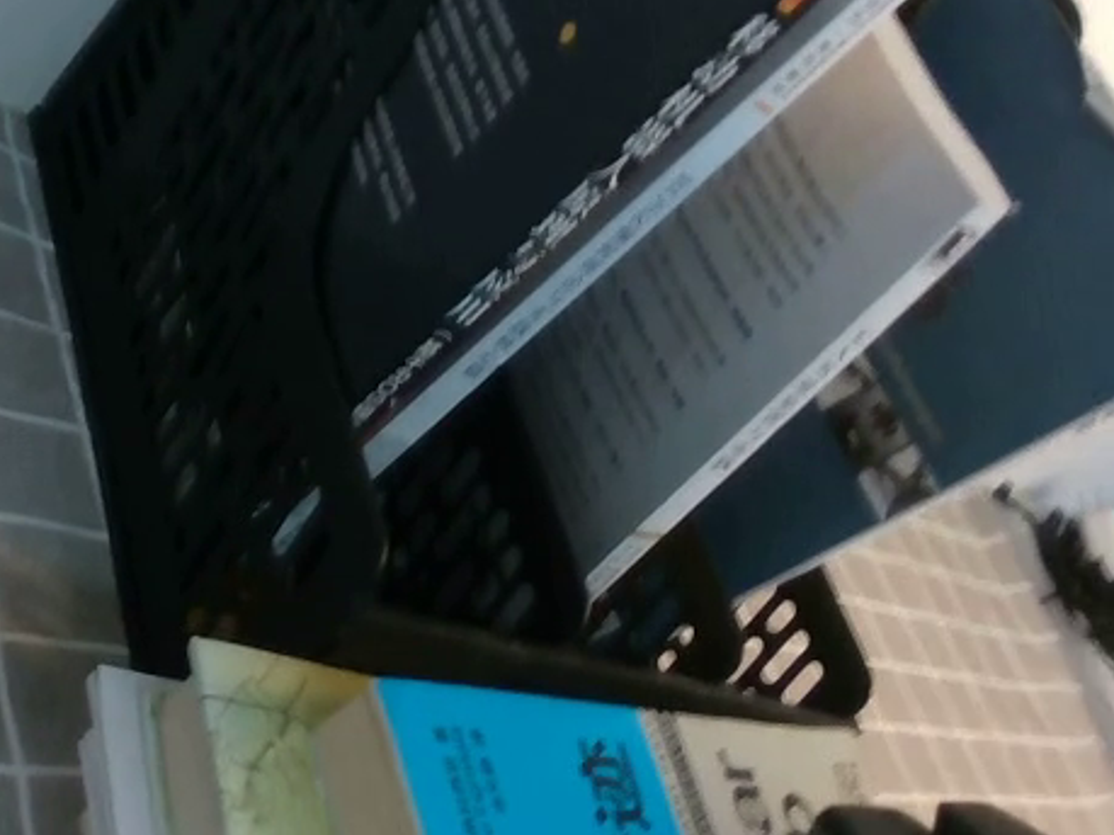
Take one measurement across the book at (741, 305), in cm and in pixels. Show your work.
Physical span ≈ 14.4 cm
Edge pixels: (550, 484), (949, 112)
Span in pixels = √((949 − 550)² + (484 − 112)²) = 546 px
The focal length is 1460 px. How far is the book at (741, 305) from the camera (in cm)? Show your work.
Depth = focal length × physical span / span in pixels = 1460 × 14.4 / 546 = 38.5 cm
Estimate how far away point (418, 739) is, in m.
0.351
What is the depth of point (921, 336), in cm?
51.7
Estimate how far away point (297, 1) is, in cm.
43.1
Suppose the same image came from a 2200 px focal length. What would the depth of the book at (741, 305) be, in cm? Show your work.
Depth = focal length × physical span / span in pixels = 2200 × 14.4 / 546 = 58.0 cm
